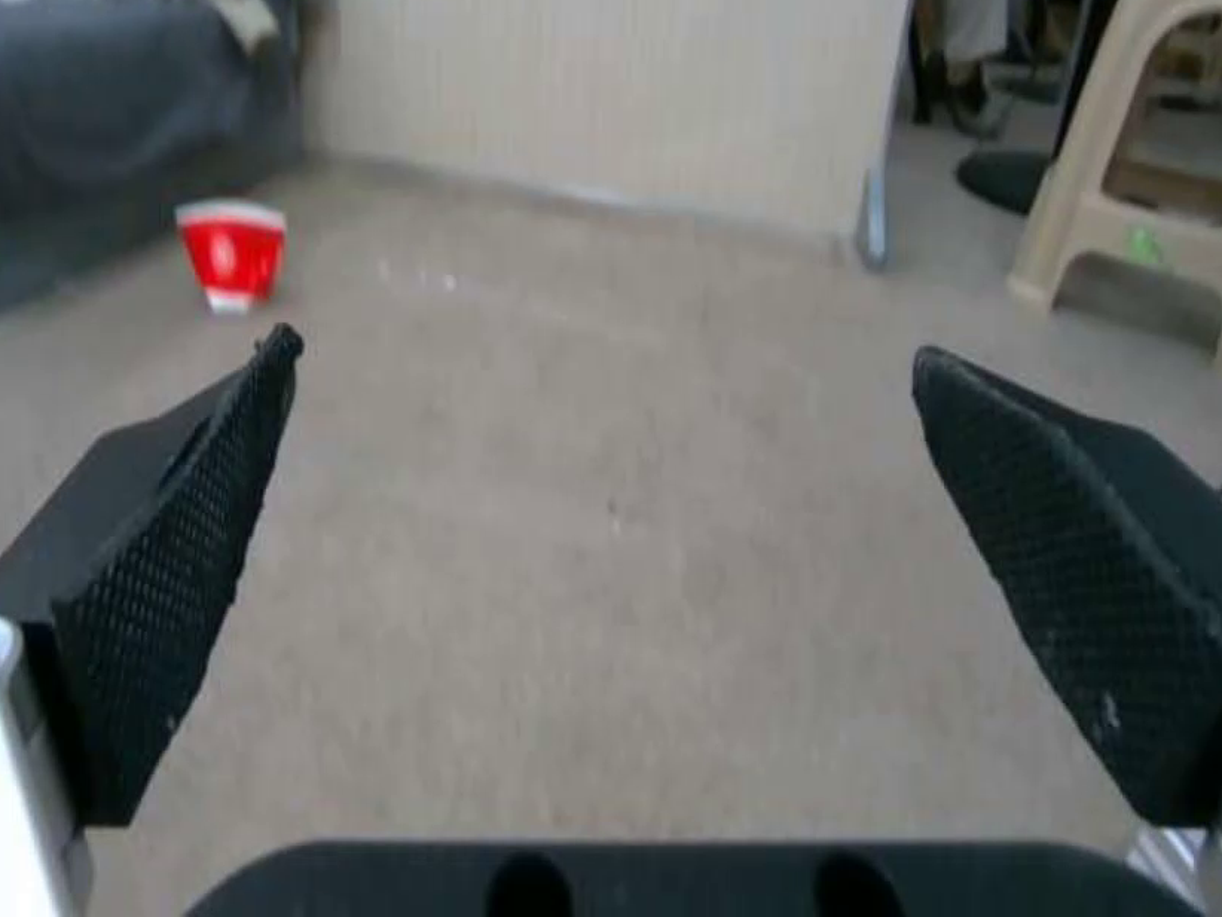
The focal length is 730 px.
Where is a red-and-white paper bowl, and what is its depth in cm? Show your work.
Location: (232, 235)
Edges: (189, 256), (281, 256)
Size in pixels = 281 − 189 = 92 px
Real size ≈ 12.5 cm
Distance from the camera = focal length × real size ÷ size in pixels = 730 × 12.5 ÷ 92 = 99.2 cm
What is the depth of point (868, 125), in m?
1.277
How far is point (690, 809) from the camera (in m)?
0.489
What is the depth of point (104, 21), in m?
1.041
